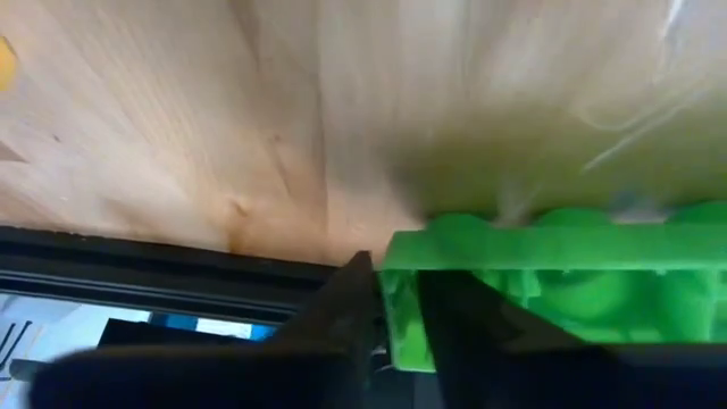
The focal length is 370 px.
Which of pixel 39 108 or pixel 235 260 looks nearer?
pixel 39 108

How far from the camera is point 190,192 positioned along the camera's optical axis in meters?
0.120

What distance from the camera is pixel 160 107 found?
8.4 cm

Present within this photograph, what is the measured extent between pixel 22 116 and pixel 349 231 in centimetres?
9.7

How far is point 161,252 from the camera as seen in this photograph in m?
0.167

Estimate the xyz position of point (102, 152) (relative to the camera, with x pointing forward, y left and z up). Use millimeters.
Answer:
(104, 74, 15)

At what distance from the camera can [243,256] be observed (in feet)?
0.559

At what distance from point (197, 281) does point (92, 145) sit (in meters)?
0.081

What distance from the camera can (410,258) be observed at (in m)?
0.088

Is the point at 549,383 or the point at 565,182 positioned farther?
the point at 565,182

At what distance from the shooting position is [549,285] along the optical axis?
0.095 m

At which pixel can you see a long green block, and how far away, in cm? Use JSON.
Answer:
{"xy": [545, 284], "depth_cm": 9.5}

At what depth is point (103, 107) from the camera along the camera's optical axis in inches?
3.39

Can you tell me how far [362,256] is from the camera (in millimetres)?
96

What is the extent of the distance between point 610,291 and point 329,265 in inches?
4.31

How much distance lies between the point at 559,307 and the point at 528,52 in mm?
68

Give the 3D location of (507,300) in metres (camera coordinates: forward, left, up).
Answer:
(0.072, -0.028, -0.019)
